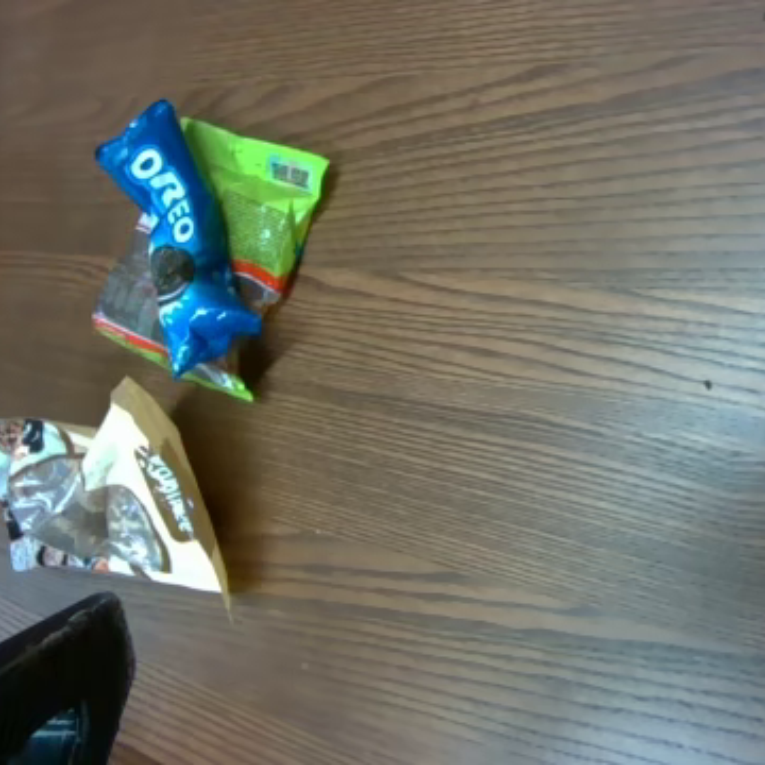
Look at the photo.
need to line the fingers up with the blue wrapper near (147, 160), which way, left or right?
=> left
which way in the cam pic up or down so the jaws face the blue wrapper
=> up
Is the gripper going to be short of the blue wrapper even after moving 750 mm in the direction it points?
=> no
